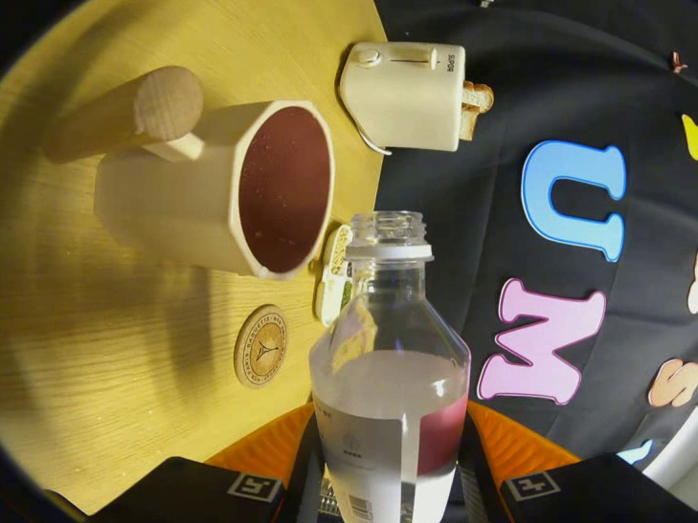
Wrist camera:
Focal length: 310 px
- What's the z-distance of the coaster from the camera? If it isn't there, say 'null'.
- 10 inches
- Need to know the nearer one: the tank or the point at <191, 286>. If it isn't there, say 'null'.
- null
